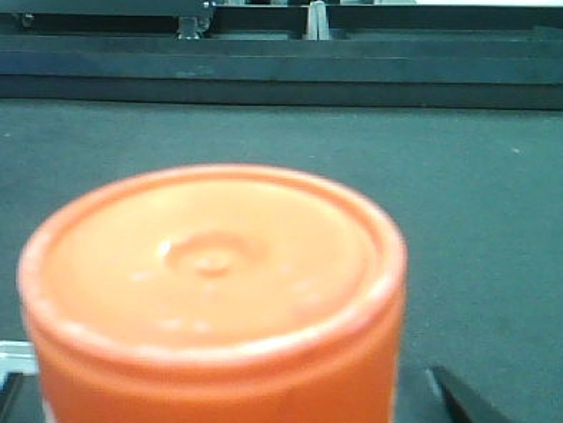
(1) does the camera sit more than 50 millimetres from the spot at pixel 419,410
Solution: Yes
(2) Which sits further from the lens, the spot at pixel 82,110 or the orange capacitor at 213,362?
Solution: spot at pixel 82,110
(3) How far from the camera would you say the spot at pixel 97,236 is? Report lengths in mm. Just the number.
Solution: 84
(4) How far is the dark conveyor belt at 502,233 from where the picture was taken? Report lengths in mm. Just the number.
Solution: 766
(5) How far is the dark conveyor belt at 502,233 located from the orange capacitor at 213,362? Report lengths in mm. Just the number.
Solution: 738
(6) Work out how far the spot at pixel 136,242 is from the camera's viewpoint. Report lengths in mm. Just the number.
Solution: 84
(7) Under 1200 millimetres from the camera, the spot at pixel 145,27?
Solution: No
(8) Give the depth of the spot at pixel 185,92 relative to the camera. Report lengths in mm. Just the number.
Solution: 1155
